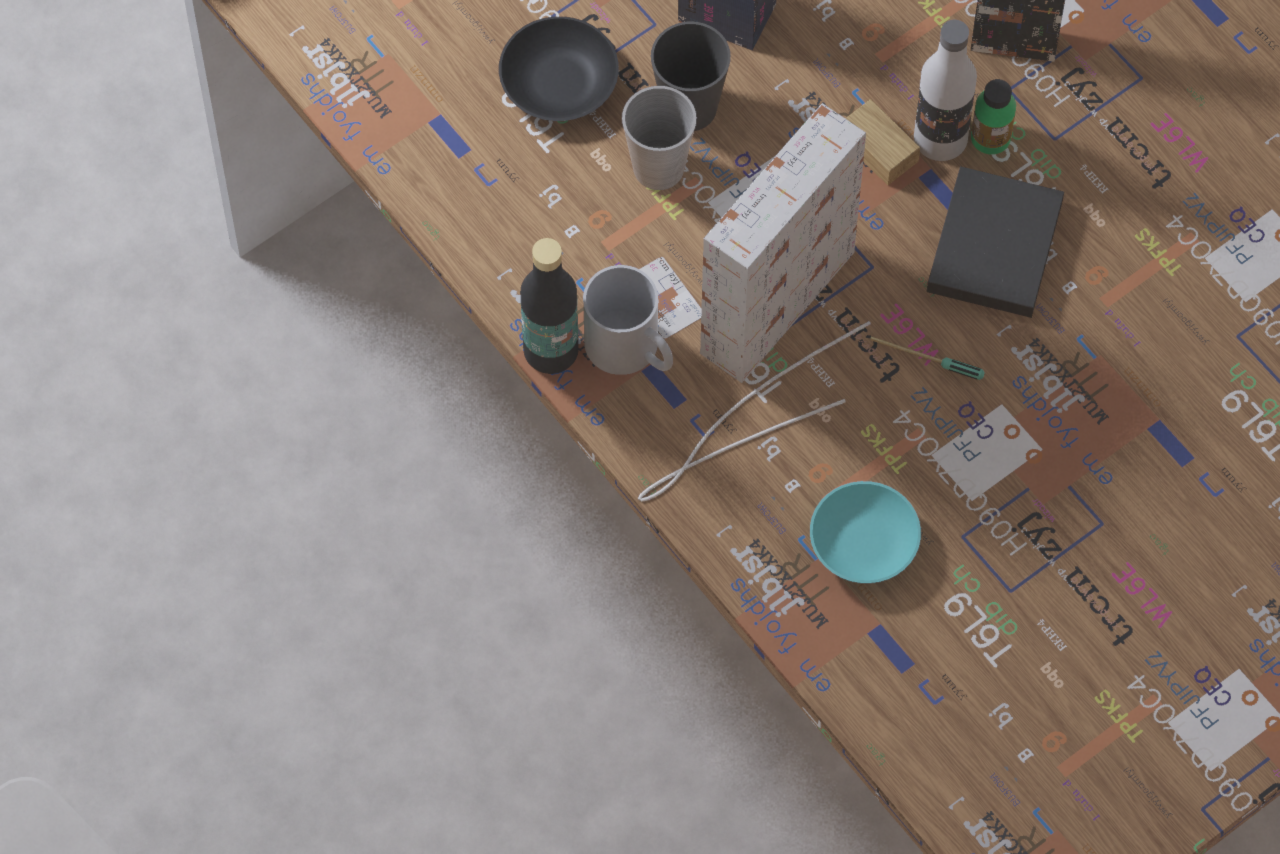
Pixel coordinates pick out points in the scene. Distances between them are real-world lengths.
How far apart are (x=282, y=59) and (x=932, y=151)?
734 mm

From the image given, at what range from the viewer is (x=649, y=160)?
4.605m

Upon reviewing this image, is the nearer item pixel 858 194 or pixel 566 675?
pixel 858 194

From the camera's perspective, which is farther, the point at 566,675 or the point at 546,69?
the point at 566,675

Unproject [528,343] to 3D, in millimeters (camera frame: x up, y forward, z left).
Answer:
(89, 4544, 119)

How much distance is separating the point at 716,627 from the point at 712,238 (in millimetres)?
932

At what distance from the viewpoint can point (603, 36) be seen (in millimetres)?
4728

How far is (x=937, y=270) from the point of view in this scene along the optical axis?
4.612 meters

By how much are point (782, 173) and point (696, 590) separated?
0.937m

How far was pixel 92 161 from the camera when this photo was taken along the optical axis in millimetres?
5445

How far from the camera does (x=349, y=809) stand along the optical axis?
507.4 cm

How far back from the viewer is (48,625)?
5.174 m

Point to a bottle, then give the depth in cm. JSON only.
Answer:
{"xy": [993, 118], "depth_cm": 463.3}

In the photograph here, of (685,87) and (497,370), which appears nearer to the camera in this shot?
(685,87)

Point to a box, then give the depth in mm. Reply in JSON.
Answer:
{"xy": [781, 242], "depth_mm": 4383}

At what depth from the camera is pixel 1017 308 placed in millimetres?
4605

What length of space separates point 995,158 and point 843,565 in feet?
1.718

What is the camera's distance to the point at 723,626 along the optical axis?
5.174 meters

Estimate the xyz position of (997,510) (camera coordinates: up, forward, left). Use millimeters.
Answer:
(-89, 4520, -381)
